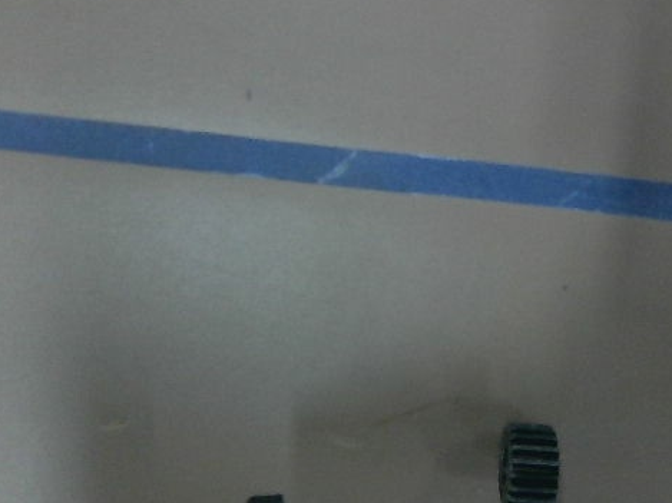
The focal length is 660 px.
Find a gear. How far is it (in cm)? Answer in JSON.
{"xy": [529, 466], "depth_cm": 16.8}
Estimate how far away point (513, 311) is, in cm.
17.7
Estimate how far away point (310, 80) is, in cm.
16.9
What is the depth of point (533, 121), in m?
0.17
